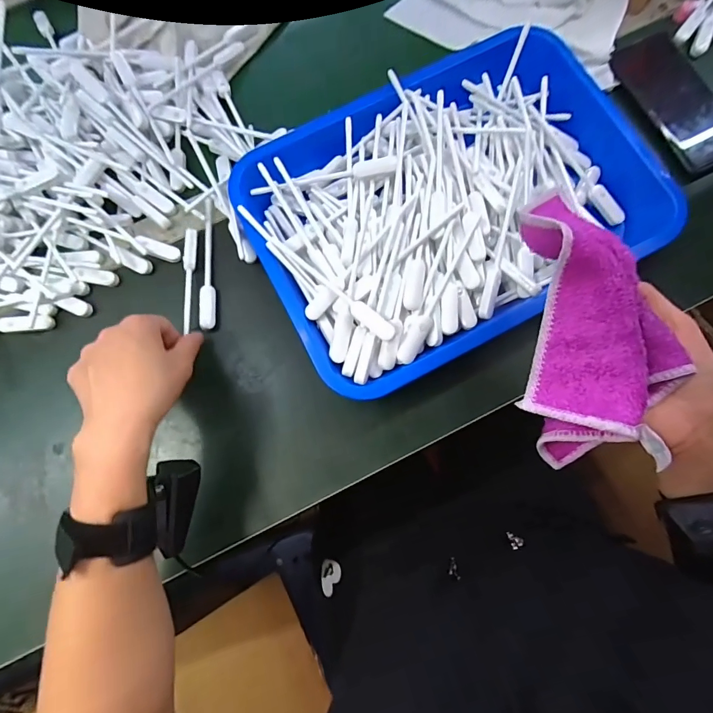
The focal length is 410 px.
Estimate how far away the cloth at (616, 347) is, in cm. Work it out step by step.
Edges: (557, 192), (556, 469)
Physical span ~ 18.0 cm
Span in the image = sqrt((557 - 556)**2 + (469 - 192)**2) = 277 px
Depth = focal length * physical span / span in the image = 410 * 18.0 / 277 = 26.6 cm
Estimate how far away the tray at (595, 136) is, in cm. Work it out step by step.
Edges: (280, 301), (629, 121)
Physical span ~ 37.8 cm
Span in the image = sqrt((629 - 280)**2 + (301 - 121)**2) = 393 px
Depth = focal length * physical span / span in the image = 410 * 37.8 / 393 = 39.4 cm
